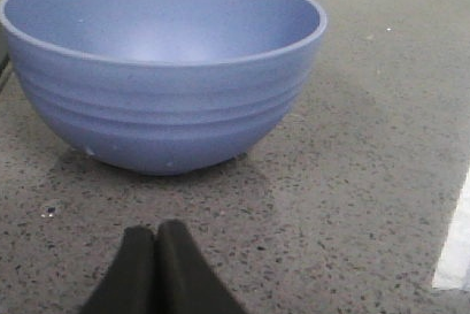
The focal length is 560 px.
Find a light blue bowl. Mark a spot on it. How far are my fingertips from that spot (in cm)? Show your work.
Where the fingertips would meet: pixel (162, 265), depth ≈ 11.7 cm
Light blue bowl: pixel (161, 69), depth ≈ 19.7 cm
Ahead = object depth - fingertip depth = 19.7 - 11.7 = 8.0 cm
Right of the fingertips ≈ 0.0 cm
Down from the fingertips ≈ -4.7 cm
Straight-line distance = √(ahead² + right² + down²) = √(8.0² + 0.0² + (-4.7)²) = 9.3 cm
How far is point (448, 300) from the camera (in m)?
0.202
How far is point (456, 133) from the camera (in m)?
0.313
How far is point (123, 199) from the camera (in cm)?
24.9
